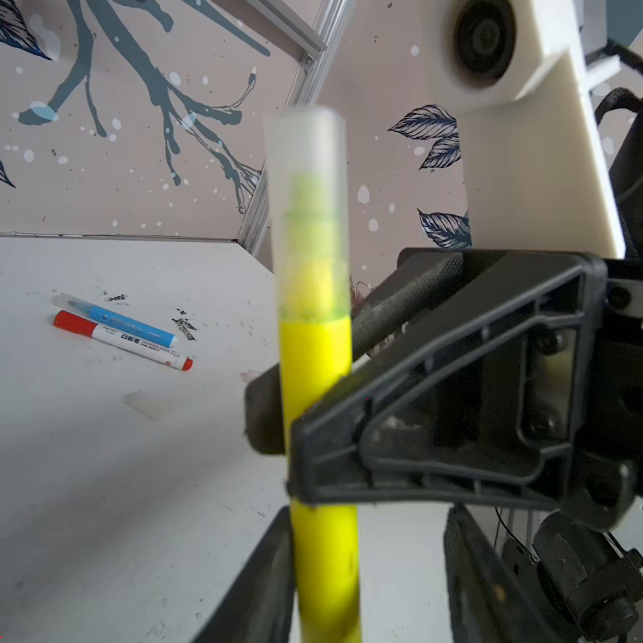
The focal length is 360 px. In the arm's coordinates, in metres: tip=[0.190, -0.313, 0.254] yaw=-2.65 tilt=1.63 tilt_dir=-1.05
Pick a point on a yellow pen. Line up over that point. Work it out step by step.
Yellow pen: pixel (306, 168)
Where the gripper would land: (367, 522)
Gap right in the picture ≈ -0.046 m
Gap up in the picture ≈ 0.002 m
Picture right, in the arm's axes = (cos(yaw), sin(yaw)) = (cos(-2.65), sin(-2.65)) = (-0.882, -0.472)
Picture up, in the arm's axes = (-sin(yaw), cos(yaw)) = (0.472, -0.882)
Move = gap right × picture right + gap up × picture up = -0.046 × (-0.882, -0.472) + 0.002 × (0.472, -0.882) = (0.042, 0.020) m
Goal = tip + move = (0.190, -0.313) + (0.042, 0.020) = (0.232, -0.293) m
Distance to move = √(0.042² + 0.020²) = 0.047 m
Lined up to begin with (within 0.02 m)? 0.047 ≥ 0.02, so no
